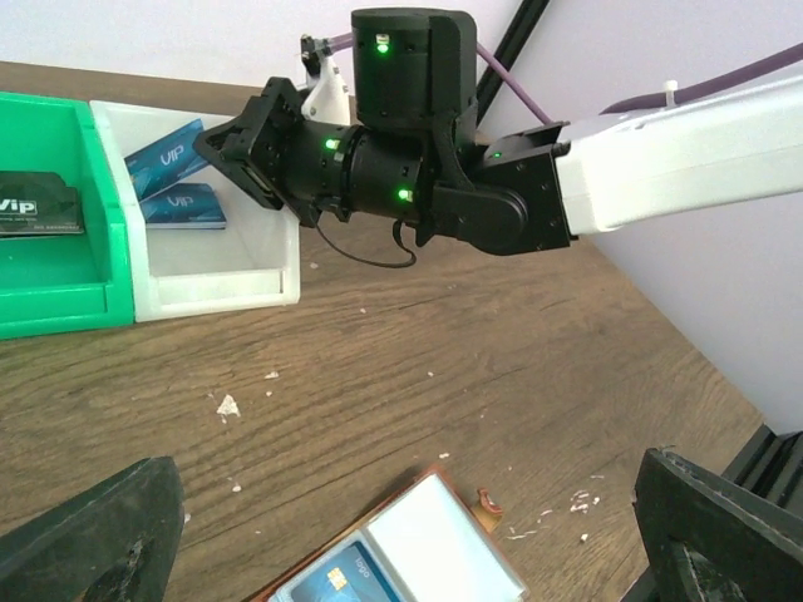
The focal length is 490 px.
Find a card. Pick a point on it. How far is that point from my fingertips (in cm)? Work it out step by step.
Where the fingertips would meet: at (409, 484), depth ≈ 9.5 cm
Card: at (168, 159), depth ≈ 39.8 cm
Ahead = object depth − fingertip depth = 39.8 − 9.5 = 30.3 cm
Right of the fingertips ≈ -19.5 cm
Down from the fingertips ≈ -15.3 cm
Straight-line distance = √(ahead² + right² + down²) = √(30.3² + (-19.5)² + (-15.3)²) = 39.1 cm
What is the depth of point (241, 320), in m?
0.396
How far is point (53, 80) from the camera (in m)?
0.499
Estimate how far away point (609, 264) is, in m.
0.739
